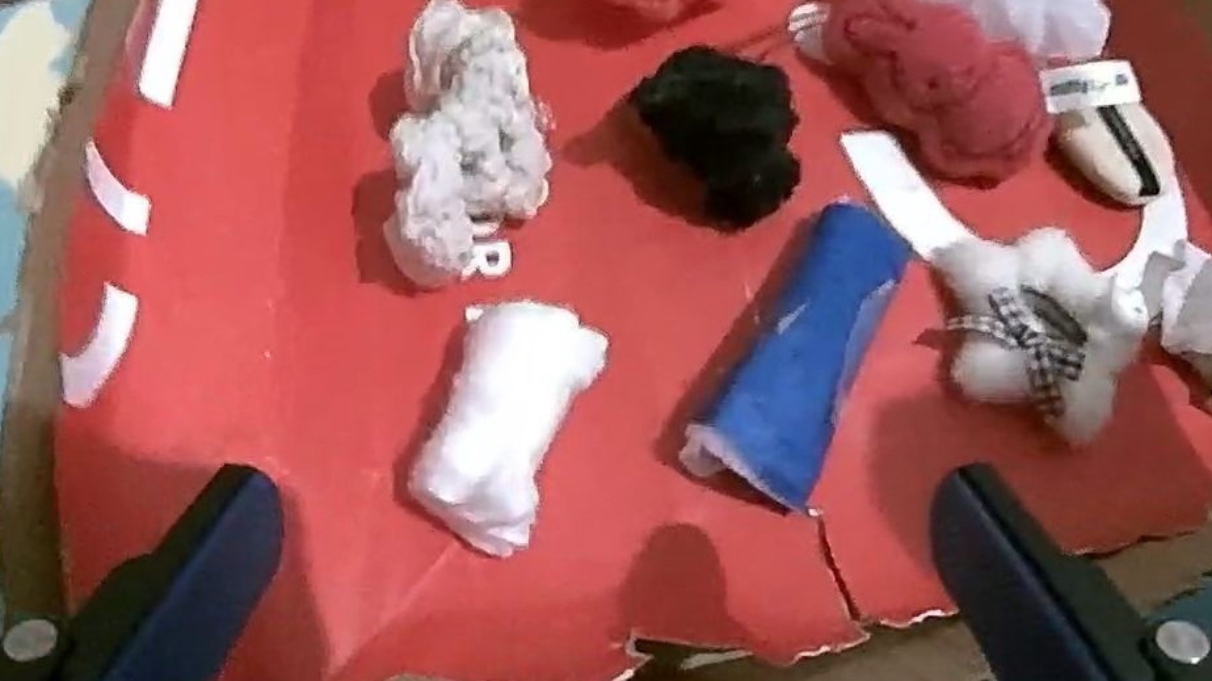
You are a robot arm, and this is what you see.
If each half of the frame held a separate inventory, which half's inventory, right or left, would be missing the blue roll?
left
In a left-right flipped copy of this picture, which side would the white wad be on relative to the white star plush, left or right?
right
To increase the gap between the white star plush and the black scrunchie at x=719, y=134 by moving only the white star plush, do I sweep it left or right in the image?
right
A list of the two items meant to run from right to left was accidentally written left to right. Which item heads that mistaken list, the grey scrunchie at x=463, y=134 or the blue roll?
the grey scrunchie
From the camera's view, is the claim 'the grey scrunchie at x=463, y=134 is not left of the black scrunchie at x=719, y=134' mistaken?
yes
